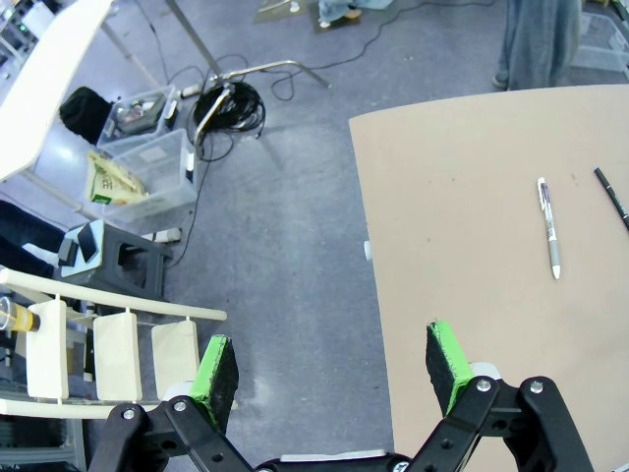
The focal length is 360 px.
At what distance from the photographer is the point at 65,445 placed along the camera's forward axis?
1.257 m

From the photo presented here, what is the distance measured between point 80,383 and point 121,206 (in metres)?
1.016

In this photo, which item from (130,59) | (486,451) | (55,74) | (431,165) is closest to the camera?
(486,451)

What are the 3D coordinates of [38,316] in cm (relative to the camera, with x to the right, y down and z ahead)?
(-88.3, 24.3, 88.3)

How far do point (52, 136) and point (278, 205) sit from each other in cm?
237.5

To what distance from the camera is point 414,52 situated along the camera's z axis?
5.543 ft

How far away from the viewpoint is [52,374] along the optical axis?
2.639ft

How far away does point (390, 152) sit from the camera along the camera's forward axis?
0.503 metres

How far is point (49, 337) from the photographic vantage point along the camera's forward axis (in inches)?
33.43

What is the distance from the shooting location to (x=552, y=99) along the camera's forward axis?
462 millimetres

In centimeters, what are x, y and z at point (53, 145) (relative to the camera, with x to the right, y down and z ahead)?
(-217.6, -79.9, 234.0)

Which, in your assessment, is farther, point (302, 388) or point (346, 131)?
point (346, 131)

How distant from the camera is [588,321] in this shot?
13.89 inches

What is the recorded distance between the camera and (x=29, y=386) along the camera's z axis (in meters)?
0.812

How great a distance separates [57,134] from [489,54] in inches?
127.23

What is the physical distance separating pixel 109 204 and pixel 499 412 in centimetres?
192.1

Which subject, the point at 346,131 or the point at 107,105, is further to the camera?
the point at 107,105

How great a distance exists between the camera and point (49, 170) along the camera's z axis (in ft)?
7.326

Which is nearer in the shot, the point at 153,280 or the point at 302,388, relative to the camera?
the point at 302,388

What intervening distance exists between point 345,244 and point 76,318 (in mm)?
1186

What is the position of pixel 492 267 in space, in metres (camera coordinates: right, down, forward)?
(0.227, 0.035, 0.413)

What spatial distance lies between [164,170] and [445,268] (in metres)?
1.761

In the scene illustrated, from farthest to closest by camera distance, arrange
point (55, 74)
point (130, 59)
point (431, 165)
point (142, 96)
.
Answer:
point (142, 96) → point (130, 59) → point (55, 74) → point (431, 165)
